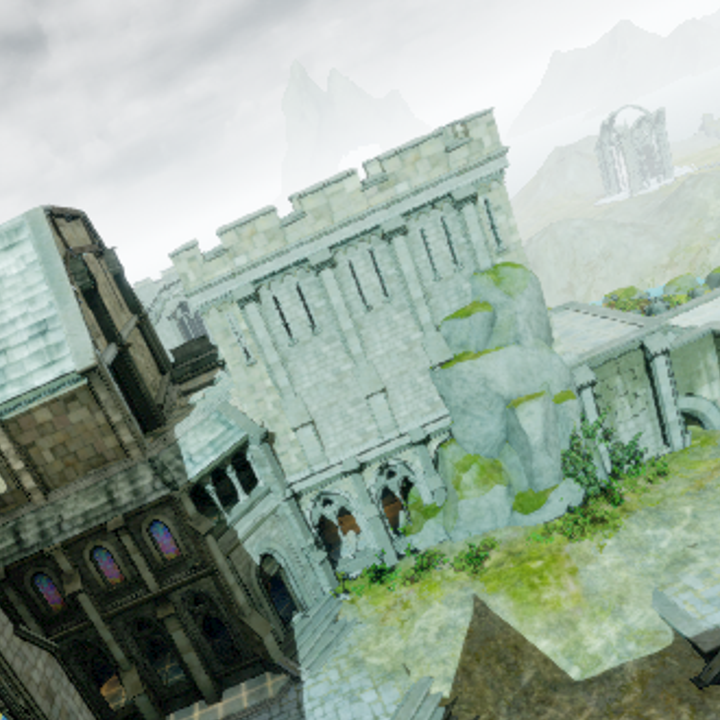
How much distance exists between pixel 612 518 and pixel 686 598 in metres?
5.16

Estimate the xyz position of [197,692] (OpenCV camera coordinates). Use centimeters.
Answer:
(-697, 1423, 2751)

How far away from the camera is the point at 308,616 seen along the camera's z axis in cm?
3010

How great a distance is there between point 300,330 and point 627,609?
16623 mm

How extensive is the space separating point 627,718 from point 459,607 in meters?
7.36

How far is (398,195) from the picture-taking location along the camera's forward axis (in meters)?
29.5

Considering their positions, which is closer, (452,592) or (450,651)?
(450,651)

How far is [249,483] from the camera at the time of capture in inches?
1293

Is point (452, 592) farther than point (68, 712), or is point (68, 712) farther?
point (452, 592)

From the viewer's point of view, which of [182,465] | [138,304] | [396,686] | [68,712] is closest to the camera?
[68,712]

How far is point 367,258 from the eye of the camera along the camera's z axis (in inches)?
1183

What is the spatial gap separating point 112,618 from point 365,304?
17.9 m

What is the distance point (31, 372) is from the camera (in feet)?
83.5

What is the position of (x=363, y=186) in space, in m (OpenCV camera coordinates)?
(-0.03, -6.62, 29.40)

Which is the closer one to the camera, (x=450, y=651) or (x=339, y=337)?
(x=450, y=651)

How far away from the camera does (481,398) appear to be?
30153 mm

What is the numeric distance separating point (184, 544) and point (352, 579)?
9.10 metres

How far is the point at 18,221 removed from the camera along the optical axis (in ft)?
91.9

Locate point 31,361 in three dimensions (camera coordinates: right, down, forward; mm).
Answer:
(-12419, 90, 25637)

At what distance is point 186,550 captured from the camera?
26.6 metres

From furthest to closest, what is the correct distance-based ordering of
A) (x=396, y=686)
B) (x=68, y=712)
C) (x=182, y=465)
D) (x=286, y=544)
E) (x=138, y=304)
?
(x=138, y=304)
(x=286, y=544)
(x=182, y=465)
(x=396, y=686)
(x=68, y=712)

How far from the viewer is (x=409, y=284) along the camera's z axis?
99.6 feet

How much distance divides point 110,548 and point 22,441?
17.4ft
